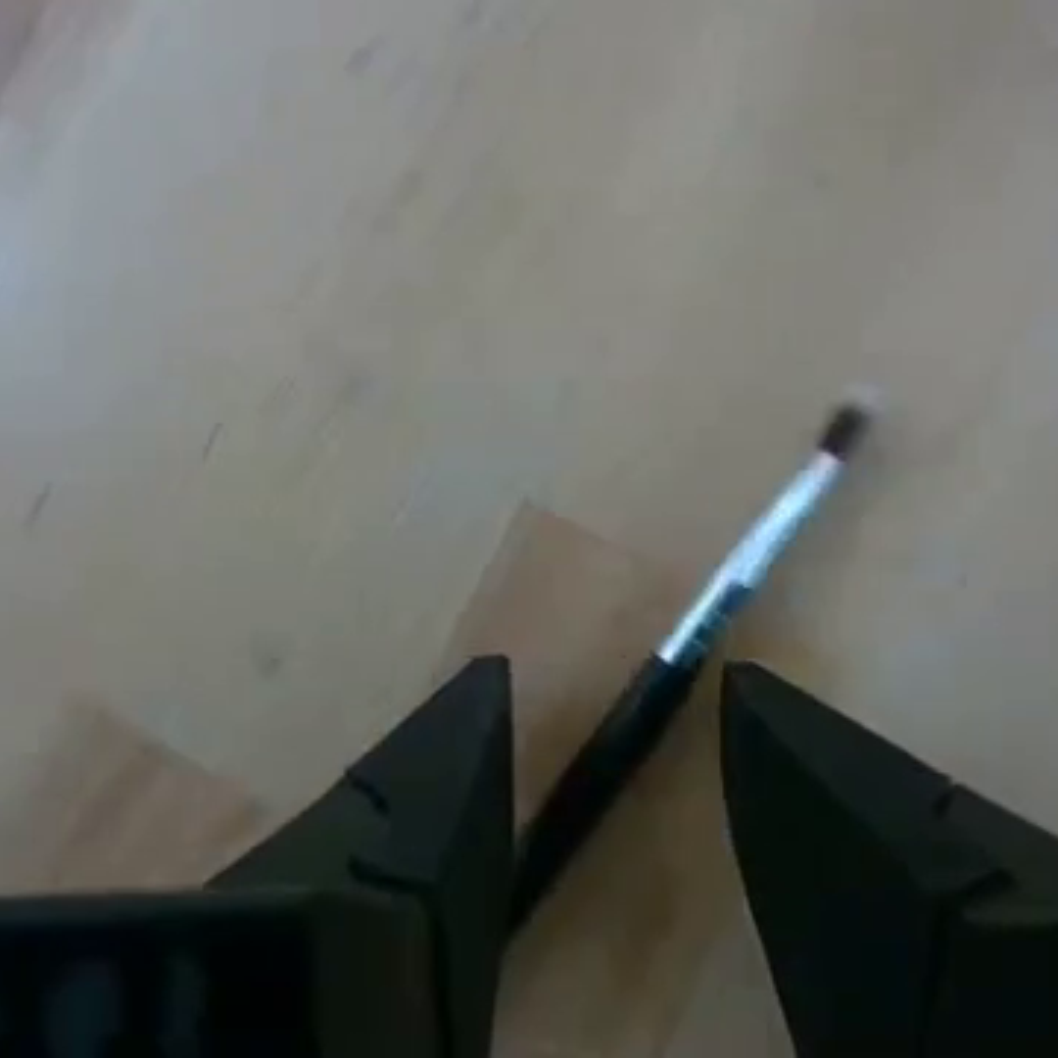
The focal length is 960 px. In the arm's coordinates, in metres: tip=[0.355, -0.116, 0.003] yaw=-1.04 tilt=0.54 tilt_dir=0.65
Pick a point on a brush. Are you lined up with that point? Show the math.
Brush: pixel (724, 603)
Where the gripper would land: (628, 703)
Error right in the image ≈ 0.010 m
Error up in the image ≈ 0.011 m
Image right, in the arm's axes = (cos(yaw), sin(yaw)) = (cos(-1.04), sin(-1.04)) = (0.506, -0.862)
Image up, in the arm's axes = (-sin(yaw), cos(yaw)) = (0.862, 0.506)
Move = error right × image right + error up × image up = 0.010 × (0.506, -0.862) + 0.011 × (0.862, 0.506) = (0.015, -0.003) m
Target = tip + move = (0.355, -0.116) + (0.015, -0.003) = (0.370, -0.119) m
Length of the move = √(0.015² + (-0.003)²) = 0.015 m
Lined up (within 0.02 m)? 0.015 < 0.02, so yes
